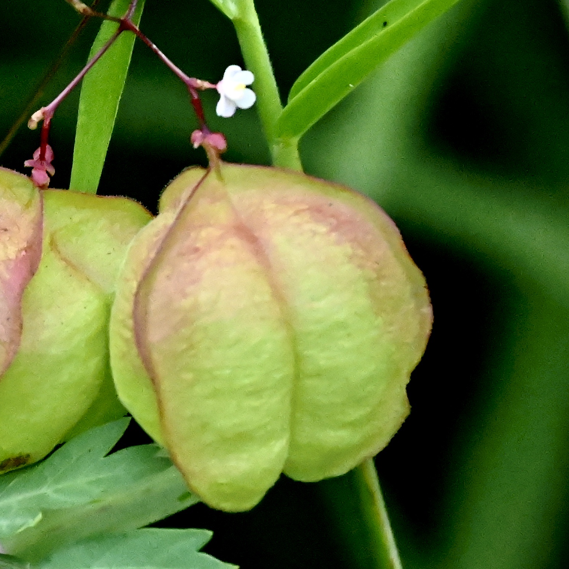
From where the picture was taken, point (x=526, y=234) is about 169mm away.
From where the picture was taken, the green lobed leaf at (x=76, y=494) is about 111mm away.
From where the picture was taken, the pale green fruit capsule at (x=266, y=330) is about 102mm away.
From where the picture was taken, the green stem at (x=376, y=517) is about 123mm away.
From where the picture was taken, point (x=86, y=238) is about 114mm away.
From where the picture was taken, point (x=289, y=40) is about 176mm away.
